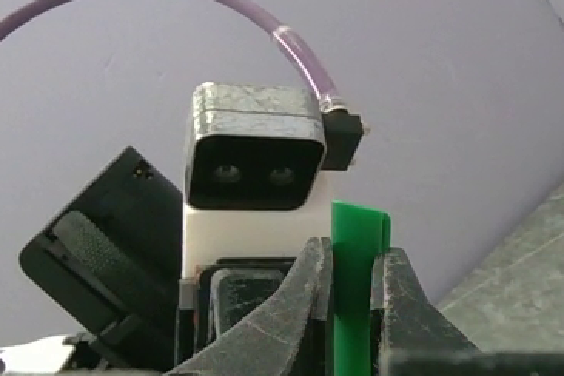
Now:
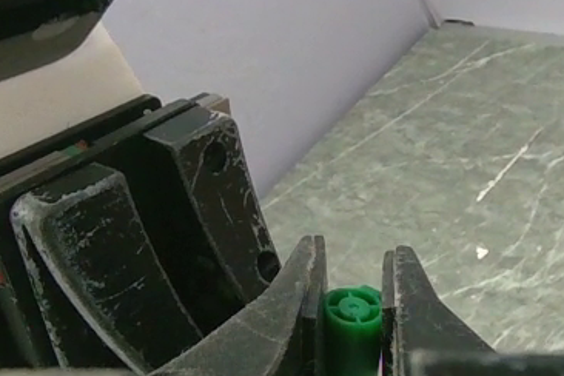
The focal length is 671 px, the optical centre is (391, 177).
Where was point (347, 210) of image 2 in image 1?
[522, 318]
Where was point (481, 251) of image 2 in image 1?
out of view
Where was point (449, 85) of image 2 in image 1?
out of view
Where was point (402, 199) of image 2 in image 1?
out of view
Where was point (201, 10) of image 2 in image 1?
[385, 120]
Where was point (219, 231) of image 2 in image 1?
moved
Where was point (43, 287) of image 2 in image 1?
moved
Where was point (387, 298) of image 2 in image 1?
on the gripper
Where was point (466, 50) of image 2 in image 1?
out of view
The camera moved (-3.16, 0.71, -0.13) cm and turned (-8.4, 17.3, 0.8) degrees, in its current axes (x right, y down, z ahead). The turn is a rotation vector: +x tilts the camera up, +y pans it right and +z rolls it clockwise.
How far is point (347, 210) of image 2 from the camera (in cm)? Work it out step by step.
In image 1: (522, 318)
Lens distortion: small
Corrected for the turn = (522, 318) rotated by (8.4, -17.3, -0.8) degrees = (318, 215)
Parallax in x = 318 - 347 = -29 px
Pixels from centre = 318 - 391 = -73 px
Depth = (focal length * move right - pixels from centre * move ahead) / parallax = (671 * (-3.16) - (-73) * (-0.13)) / (-29) = (-2120.36 - 9.49) / (-29) = -2129.85 / (-29) = 73.4 cm
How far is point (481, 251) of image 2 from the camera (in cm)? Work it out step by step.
In image 1: out of view, so can't triangulate
Depth ≈ 60.2 cm
